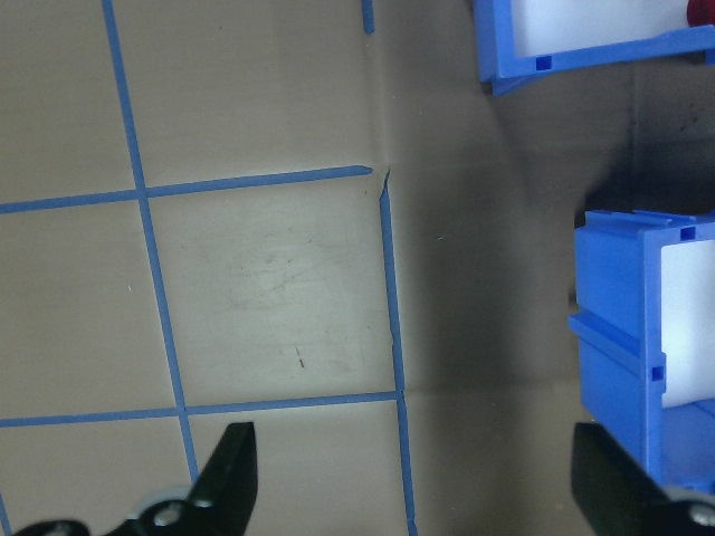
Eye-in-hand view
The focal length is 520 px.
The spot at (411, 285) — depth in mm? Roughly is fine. About 527 mm
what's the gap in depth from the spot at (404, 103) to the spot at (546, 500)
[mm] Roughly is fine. About 84 mm
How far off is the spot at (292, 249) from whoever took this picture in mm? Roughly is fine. About 526 mm
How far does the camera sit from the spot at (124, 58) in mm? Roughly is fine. About 493 mm
